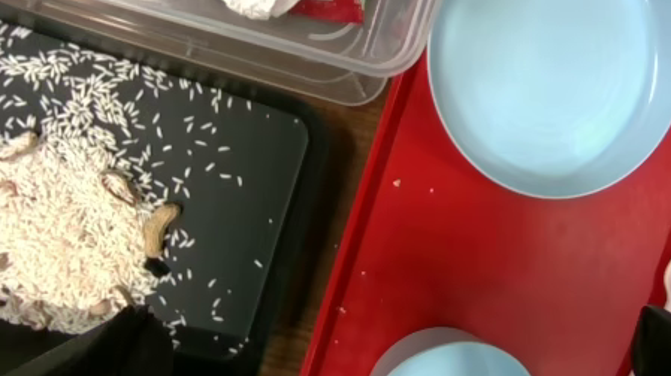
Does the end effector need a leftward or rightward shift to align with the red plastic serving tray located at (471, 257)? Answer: Right, no doubt.
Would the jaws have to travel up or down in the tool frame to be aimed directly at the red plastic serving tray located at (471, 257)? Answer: Shift down.
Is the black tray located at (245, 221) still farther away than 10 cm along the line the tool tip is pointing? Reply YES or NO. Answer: YES
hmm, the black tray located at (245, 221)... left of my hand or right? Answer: I'm going with left.
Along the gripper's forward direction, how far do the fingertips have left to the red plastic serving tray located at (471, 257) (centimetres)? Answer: About 20.3 cm, forward only.
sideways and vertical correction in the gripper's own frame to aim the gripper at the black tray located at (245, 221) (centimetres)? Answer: It's 9.6 cm left and 9.4 cm down.
